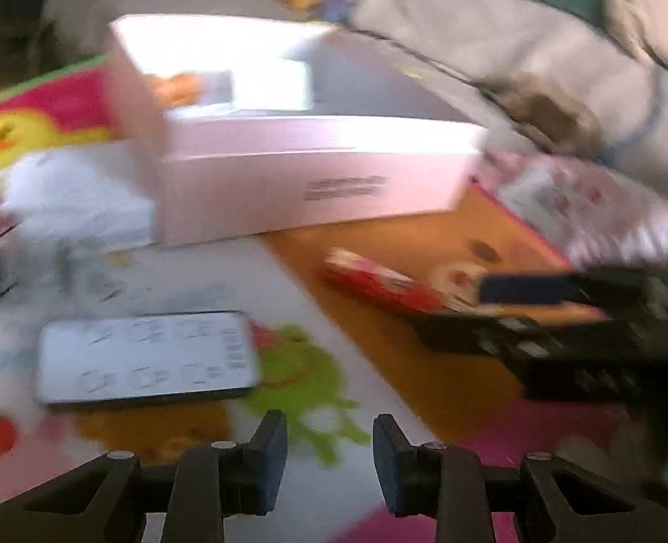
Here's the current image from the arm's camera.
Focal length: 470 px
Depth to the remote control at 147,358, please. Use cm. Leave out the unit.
17.6
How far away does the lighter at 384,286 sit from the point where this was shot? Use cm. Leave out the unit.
23.7
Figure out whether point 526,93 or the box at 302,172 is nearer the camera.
box at 302,172
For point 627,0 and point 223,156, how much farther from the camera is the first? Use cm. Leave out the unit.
47.7
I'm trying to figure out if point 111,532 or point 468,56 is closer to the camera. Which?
point 111,532
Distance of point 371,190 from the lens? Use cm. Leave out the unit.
27.5
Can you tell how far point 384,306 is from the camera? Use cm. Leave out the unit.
24.0
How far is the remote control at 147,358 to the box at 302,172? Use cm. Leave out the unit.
12.1
